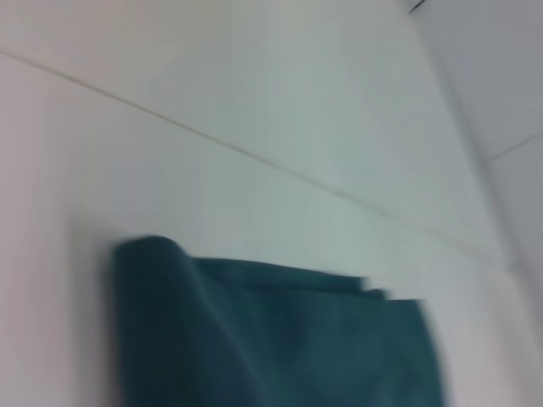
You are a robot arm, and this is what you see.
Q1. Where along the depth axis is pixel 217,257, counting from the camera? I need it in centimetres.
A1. 34.9

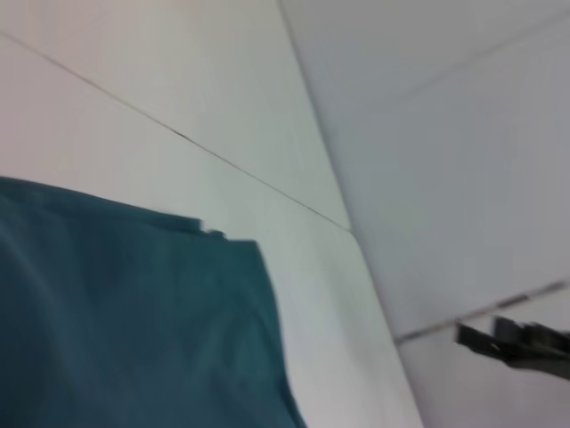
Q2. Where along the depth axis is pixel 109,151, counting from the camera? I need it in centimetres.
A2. 39.0

